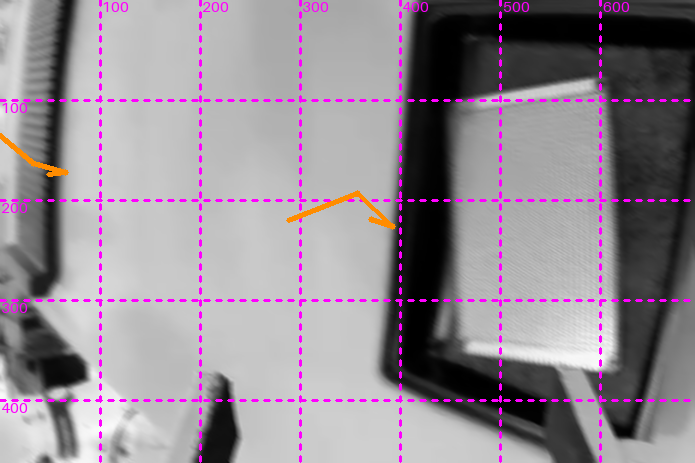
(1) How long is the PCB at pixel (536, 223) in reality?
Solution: It measures roughly 123 mm.
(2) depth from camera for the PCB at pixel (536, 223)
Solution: Somewhere near 238 mm.
